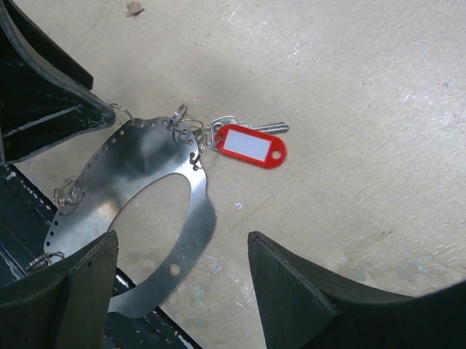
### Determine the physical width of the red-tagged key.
It's about 0.9 in across.

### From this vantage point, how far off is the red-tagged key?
8.5 in from the camera.

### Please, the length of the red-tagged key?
My estimate is 1.9 in.

